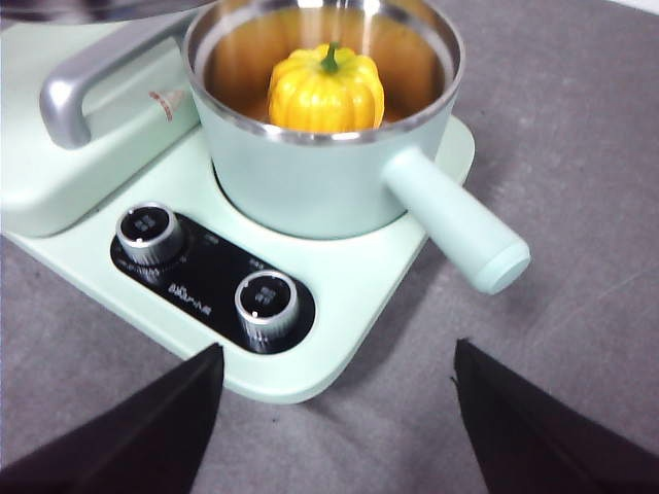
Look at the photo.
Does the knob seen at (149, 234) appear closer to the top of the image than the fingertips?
yes
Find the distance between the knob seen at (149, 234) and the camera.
26.4 cm
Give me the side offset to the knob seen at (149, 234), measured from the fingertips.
10.7 cm to the left
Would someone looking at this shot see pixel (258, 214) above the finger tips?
yes
